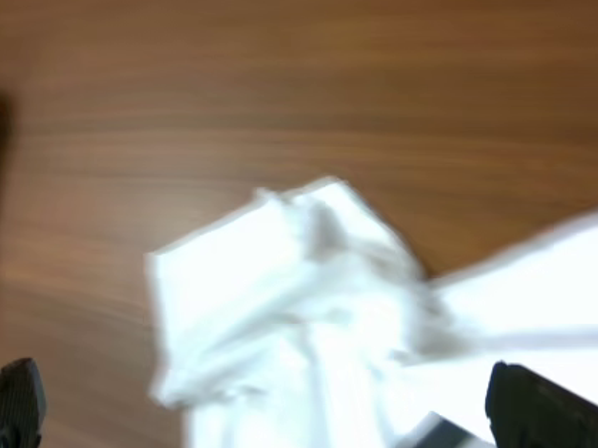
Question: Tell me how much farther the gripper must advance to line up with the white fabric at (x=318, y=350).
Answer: 13.7 centimetres

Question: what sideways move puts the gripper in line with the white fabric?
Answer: Right 2.4 centimetres

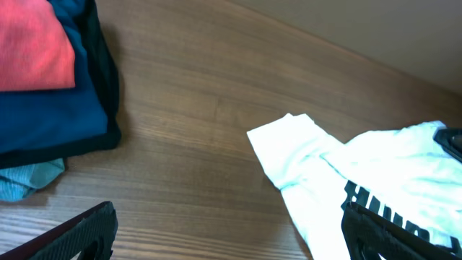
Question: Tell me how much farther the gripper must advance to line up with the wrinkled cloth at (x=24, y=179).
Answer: 11.0 centimetres

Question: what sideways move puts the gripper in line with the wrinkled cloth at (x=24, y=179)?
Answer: Left 20.0 centimetres

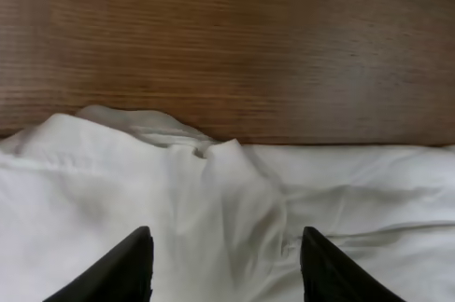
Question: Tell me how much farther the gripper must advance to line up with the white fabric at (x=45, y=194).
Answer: 4.7 centimetres

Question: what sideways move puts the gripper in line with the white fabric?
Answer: Left 8.8 centimetres

